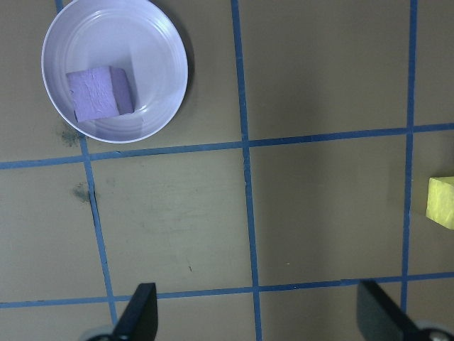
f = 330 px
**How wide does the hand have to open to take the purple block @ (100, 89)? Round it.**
It's about 3 in across.

